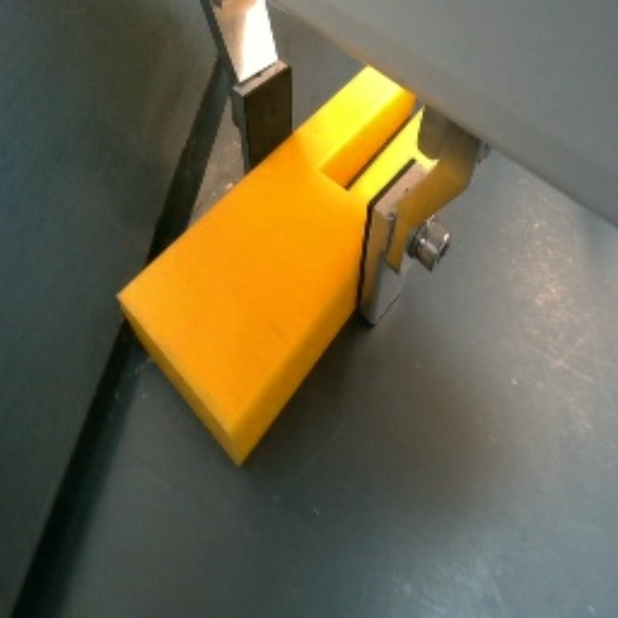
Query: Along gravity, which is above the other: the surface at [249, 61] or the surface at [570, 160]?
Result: surface at [570, 160]
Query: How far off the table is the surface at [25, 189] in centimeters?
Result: 3.7
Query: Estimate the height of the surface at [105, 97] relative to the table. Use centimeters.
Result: 3.3
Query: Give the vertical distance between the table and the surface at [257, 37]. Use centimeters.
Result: 5.0
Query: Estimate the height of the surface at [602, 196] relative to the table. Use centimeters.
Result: 7.9
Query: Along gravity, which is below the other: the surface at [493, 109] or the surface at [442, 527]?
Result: surface at [442, 527]
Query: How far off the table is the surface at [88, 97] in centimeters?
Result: 3.6
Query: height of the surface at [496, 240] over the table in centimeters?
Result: 0.0
